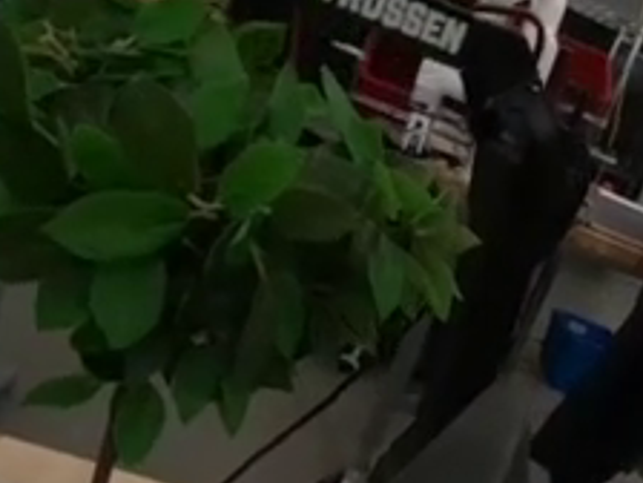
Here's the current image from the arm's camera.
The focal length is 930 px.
Work out how far the surface at column 271, row 248 is from the surface at column 153, row 179. Use cm. A rough figure will do. Answer in JSON.
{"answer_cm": 5}

What's the distance from my viewpoint to the surface at column 136, row 380? Use cm. A rough figure will do. Answer in JSON.
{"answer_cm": 38}

When you look at this photo, can you tell me which of the two, the surface at column 271, row 248 or the surface at column 523, row 265, is positioned farther away from the camera that took it? Answer in JSON.
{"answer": "surface at column 523, row 265"}

How far does the surface at column 343, row 294 sit from the surface at column 604, row 219? Use cm. A rough figure will do. Answer in JSON.
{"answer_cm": 228}

which of the surface at column 343, row 294 and the surface at column 604, row 219 does the camera see from farther away
Answer in JSON.
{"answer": "surface at column 604, row 219"}

The surface at column 153, row 179 closer than 80 centimeters to the lens? Answer in JSON.
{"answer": true}

